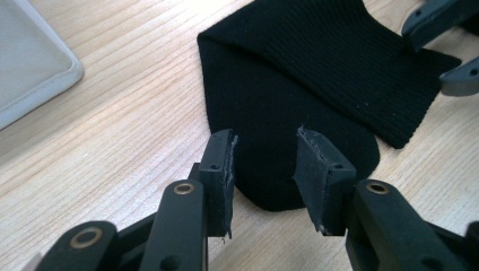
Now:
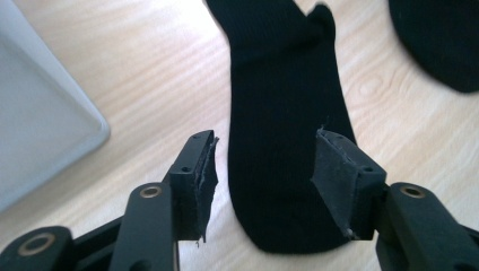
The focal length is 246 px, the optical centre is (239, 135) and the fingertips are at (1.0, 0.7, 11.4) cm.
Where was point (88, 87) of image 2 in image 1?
[58, 25]
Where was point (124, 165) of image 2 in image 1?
[100, 108]
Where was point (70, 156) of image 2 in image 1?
[36, 95]
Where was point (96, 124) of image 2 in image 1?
[66, 61]
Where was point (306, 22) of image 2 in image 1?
out of view
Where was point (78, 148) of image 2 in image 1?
[45, 87]
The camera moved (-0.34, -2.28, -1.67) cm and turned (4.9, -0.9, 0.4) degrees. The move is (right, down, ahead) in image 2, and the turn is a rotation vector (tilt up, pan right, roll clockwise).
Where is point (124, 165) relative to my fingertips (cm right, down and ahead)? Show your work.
In image 1: (100, 108)
Lens distortion: small
Corrected for the turn = (100, 108) rotated by (-4.9, 0.9, -0.4) degrees = (106, 130)
Parallax in y = 130 − 165 = -35 px
Pixels from centre = 130 − 135 = -5 px
Depth = (focal length × move down − pixels from centre × move ahead) / parallax = (246 × (-2.28) − (-5) × (-1.67)) / (-35) = (-560.88 − 8.35) / (-35) = -569.23 / (-35) = 16.3 cm
Right of the camera = (x − centre x) × depth / focal length = (124 − 239) × 16.3 / 246 = -7.6 cm
Down from the camera = (y − centre y) × depth / focal length = (165 − 135) × 16.3 / 246 = 2.0 cm
From the fingertips = (right, down, depth) − fingertips = (-7.6, 2.0, 16.3) − (1.0, 0.7, 11.4) = (-8.6, 1.3, 4.9) cm
Is that point where the fingertips would close? no
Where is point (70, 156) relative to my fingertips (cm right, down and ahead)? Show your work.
In image 1: (36, 95)
Lens distortion: small
Corrected for the turn = (36, 95) rotated by (-4.9, 0.9, -0.4) degrees = (44, 118)
Parallax in y = 118 − 156 = -38 px
Pixels from centre = 118 − 135 = -17 px
Depth = (focal length × move down − pixels from centre × move ahead) / parallax = (246 × (-2.28) − (-17) × (-1.67)) / (-38) = (-560.88 − 28.39) / (-38) = -589.27 / (-38) = 15.5 cm
Right of the camera ≈ -10.8 cm
Down from the camera ≈ 1.3 cm
From the fingertips = (right, down, depth) − fingertips = (-10.8, 1.3, 15.5) − (1.0, 0.7, 11.4) = (-11.8, 0.6, 4.1) cm
Is that point where the fingertips would close? no
